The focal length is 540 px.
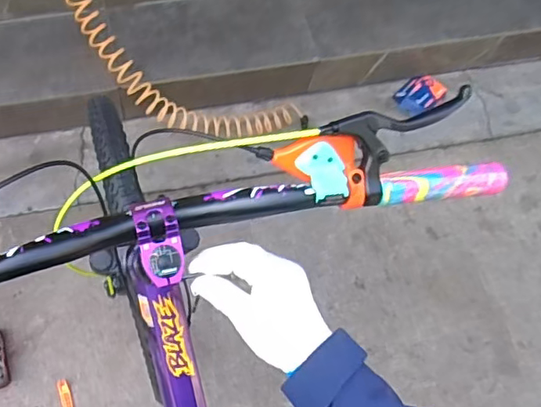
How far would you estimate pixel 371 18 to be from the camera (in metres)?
1.714

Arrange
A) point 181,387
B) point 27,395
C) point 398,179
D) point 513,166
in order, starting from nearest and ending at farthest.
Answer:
point 398,179 → point 181,387 → point 27,395 → point 513,166

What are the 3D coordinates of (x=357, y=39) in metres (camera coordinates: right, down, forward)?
(0.240, -0.479, 1.689)

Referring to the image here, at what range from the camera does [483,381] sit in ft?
4.805

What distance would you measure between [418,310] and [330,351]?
1.053m

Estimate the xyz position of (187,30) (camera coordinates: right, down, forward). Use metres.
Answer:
(-0.245, -0.489, 1.544)

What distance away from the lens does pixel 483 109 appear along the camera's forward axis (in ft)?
5.742

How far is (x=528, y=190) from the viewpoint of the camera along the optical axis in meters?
1.684

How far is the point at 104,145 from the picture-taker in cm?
89.7

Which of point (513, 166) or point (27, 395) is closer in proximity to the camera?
point (27, 395)

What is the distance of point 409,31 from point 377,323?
0.913 meters

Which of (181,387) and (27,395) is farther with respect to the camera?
(27,395)

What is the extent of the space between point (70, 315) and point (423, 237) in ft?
3.249

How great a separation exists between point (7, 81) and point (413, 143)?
3.849ft

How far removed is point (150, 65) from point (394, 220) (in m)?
0.829

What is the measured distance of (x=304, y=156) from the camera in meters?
0.523

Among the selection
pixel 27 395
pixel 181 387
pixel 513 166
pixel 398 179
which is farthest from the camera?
pixel 513 166

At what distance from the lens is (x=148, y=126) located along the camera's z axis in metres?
1.569

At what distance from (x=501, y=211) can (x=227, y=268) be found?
4.296 feet

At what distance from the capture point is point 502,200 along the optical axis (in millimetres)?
1657

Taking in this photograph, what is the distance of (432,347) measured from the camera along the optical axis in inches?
58.39

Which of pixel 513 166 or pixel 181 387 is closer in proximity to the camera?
pixel 181 387

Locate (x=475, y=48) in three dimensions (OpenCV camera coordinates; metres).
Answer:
(0.599, -0.464, 1.790)
